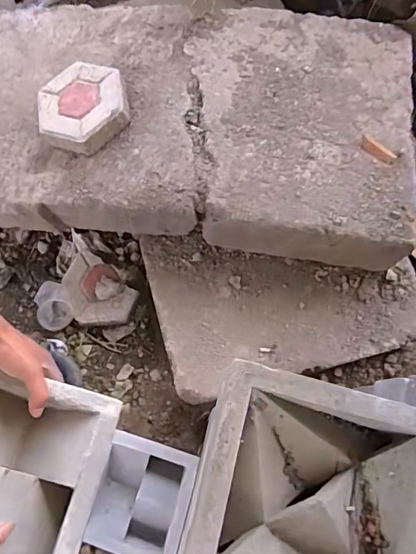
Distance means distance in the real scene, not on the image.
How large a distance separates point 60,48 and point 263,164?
1.963 feet

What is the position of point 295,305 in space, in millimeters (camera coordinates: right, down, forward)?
(194, 62, 978)

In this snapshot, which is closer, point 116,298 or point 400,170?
point 400,170

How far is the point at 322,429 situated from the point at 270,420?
0.055 meters

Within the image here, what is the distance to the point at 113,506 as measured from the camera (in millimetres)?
827

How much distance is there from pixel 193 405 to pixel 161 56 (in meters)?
0.823

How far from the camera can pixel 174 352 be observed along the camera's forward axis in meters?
0.937

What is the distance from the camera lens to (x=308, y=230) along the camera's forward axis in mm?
867

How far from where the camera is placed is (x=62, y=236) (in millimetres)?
1126

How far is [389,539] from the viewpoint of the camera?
40.3 cm

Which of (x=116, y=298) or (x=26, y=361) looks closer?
(x=26, y=361)

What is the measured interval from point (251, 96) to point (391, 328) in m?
0.601

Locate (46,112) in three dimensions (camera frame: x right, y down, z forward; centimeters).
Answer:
(-36.2, -36.9, 90.9)

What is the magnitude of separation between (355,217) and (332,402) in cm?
55.2

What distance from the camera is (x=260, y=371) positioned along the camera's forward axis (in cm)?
41.4

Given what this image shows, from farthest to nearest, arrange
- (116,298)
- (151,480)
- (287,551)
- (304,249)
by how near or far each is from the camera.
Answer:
(116,298), (304,249), (151,480), (287,551)

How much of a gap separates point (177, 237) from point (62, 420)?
59.1cm

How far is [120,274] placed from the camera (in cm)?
106.4

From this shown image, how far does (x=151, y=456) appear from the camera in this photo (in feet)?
2.841

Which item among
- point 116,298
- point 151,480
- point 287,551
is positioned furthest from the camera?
point 116,298

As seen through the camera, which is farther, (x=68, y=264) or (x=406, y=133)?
(x=68, y=264)

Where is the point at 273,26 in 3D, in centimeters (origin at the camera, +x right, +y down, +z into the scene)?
(15.8, -61.3, 103.7)

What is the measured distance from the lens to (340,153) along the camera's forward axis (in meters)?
0.924
